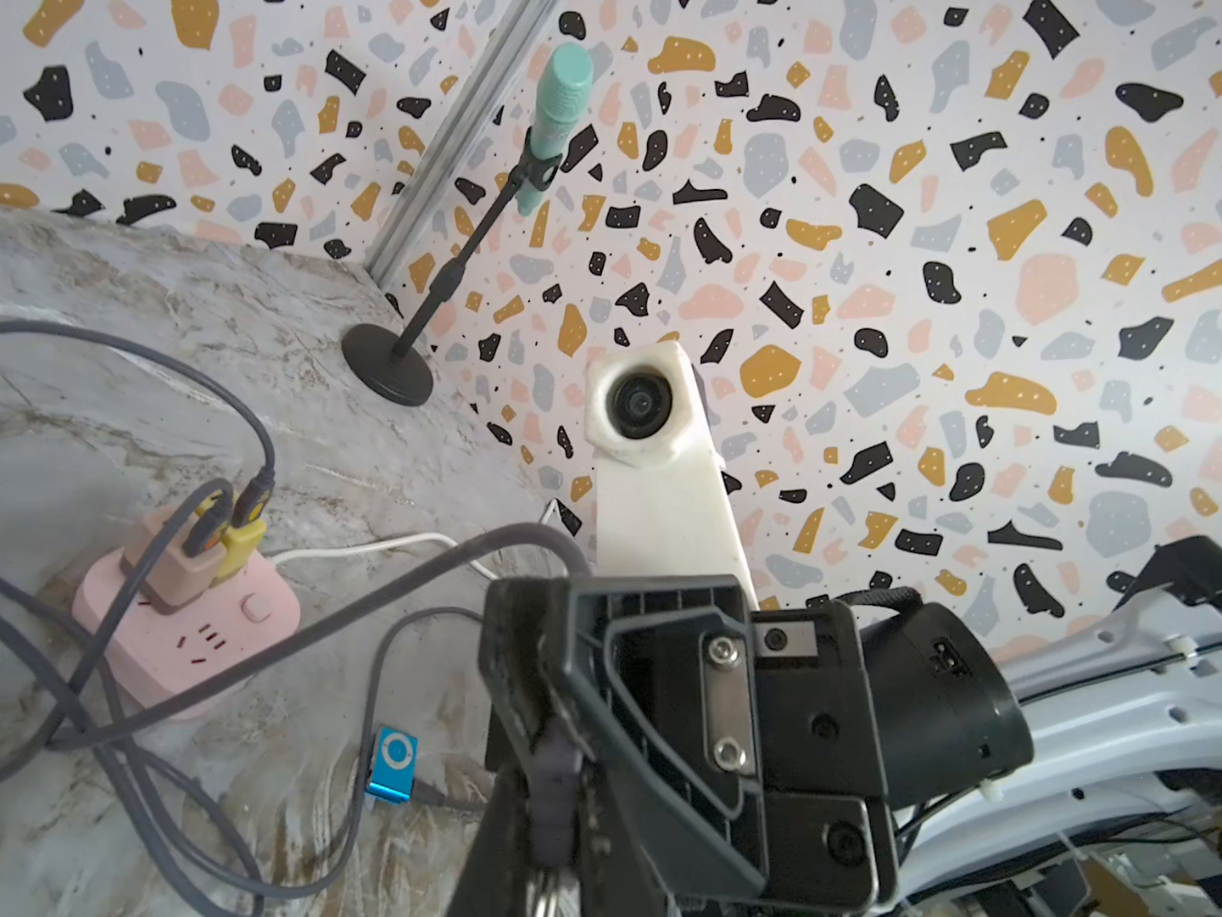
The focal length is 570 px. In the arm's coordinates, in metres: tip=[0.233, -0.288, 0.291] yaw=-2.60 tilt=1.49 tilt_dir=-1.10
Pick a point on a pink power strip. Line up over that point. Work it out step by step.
Pink power strip: at (185, 650)
Going straight down, the gripper lands at: (549, 795)
Gap right in the picture ≈ -0.056 m
Gap up in the picture ≈ 0.161 m
Picture right, in the arm's axes = (cos(yaw), sin(yaw)) = (cos(-2.60), sin(-2.60)) = (-0.857, -0.516)
Picture up, in the arm's axes = (-sin(yaw), cos(yaw)) = (0.516, -0.857)
Move = gap right × picture right + gap up × picture up = -0.056 × (-0.857, -0.516) + 0.161 × (0.516, -0.857) = (0.131, -0.109) m
Goal = tip + move = (0.233, -0.288) + (0.131, -0.109) = (0.364, -0.397) m
Length of the move = √(0.131² + (-0.109)²) = 0.170 m
Already lined up (within 0.02 m)? 0.170 ≥ 0.02, so no
